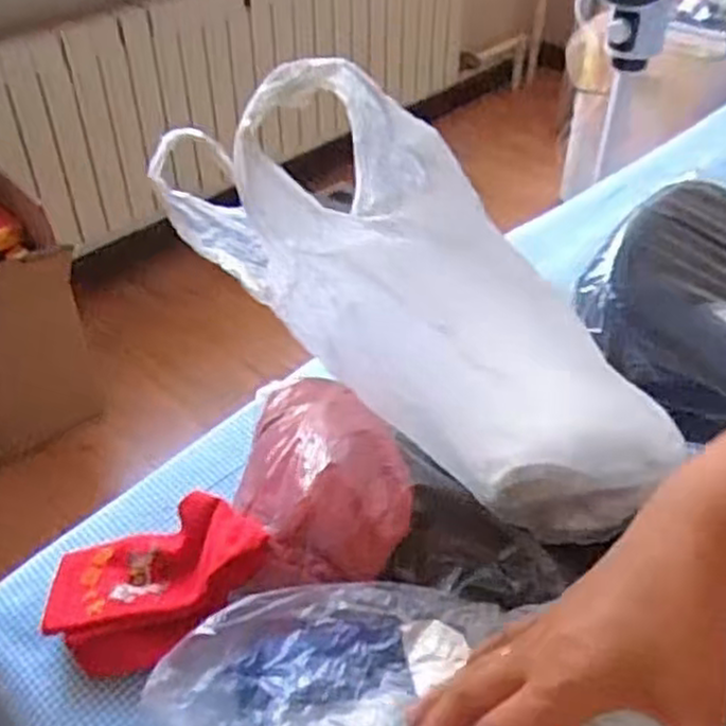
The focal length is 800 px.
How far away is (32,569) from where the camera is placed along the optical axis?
0.578 meters

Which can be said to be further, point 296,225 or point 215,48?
point 215,48

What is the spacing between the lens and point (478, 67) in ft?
7.844

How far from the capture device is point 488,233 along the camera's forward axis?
1.495 feet

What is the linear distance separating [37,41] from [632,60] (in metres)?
1.056

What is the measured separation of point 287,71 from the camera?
16.57 inches

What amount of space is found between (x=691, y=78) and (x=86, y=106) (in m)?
1.171

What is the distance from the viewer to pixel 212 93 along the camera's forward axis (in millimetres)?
1812

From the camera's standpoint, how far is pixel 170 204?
2.163 ft

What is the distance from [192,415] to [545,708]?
1.331 metres

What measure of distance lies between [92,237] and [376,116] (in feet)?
4.197

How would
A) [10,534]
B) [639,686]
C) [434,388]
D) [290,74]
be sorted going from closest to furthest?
[639,686] → [290,74] → [434,388] → [10,534]

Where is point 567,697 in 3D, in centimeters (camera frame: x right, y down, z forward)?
(8.4, 13.7, 32.8)

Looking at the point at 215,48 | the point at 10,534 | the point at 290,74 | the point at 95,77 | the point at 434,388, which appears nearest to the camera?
the point at 290,74

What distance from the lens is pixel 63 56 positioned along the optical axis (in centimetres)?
143.5

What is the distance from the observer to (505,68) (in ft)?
8.125

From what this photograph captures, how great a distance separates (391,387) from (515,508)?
111mm

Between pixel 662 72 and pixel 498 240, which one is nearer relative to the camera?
pixel 498 240

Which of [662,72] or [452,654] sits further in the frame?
[662,72]

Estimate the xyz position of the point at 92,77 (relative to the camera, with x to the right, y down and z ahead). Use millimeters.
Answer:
(-505, -533, 1495)

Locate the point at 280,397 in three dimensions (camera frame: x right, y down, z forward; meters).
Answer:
(-0.066, 0.028, 0.635)

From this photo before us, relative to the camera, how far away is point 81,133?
152.5 cm

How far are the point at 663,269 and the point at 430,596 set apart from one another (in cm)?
34.2
